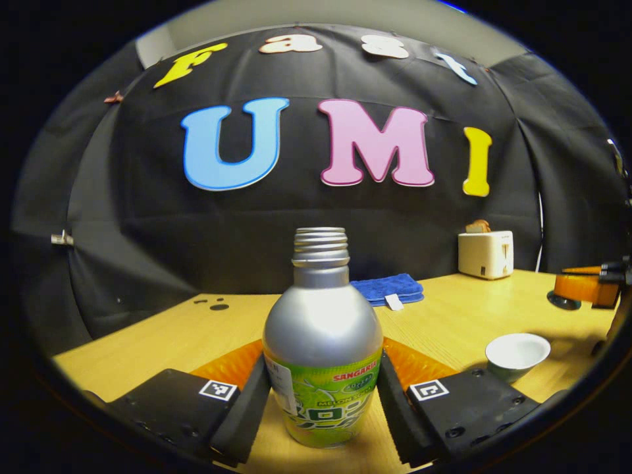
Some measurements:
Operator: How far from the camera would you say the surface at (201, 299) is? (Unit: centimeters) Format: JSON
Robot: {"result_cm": 59.3}
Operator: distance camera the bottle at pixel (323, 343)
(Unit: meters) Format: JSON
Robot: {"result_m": 0.079}
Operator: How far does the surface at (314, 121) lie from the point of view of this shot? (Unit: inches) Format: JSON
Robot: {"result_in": 20.2}
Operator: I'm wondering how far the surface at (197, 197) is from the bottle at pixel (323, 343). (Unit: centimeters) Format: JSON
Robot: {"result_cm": 59.0}
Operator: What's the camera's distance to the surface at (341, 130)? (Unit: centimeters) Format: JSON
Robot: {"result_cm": 51.9}
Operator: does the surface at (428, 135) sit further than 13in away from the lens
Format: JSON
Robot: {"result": true}
